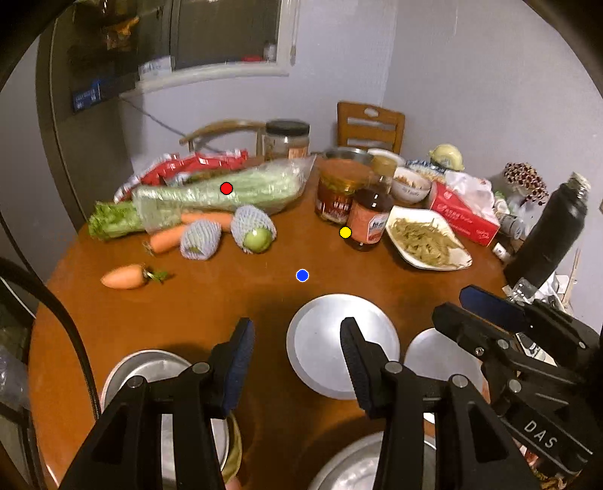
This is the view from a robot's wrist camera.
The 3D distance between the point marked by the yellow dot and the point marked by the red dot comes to 20.4 cm.
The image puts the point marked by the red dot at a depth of 33.8 cm.
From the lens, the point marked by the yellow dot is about 37.2 cm away.
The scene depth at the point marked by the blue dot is 32.2 cm.
